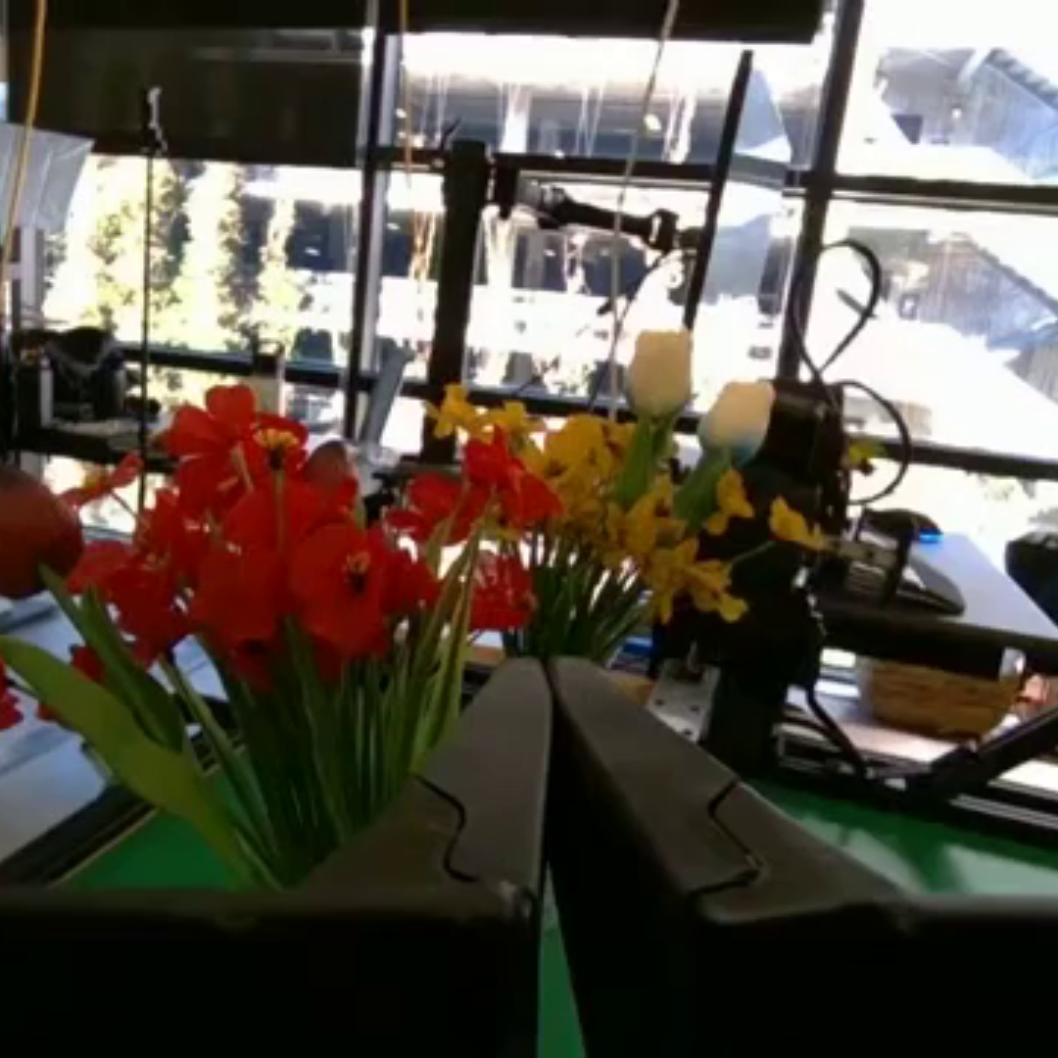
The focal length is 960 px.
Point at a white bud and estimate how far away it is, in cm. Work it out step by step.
Location: (662, 354)
Edge pixels: (659, 333), (659, 415)
Apparent size = 415 - 333 = 82 px
True size ~ 4.0 cm
Depth = focal length * true size / apparent size = 960 * 4.0 / 82 = 46.8 cm
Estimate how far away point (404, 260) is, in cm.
354.0
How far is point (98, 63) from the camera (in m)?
3.724
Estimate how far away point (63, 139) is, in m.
3.597
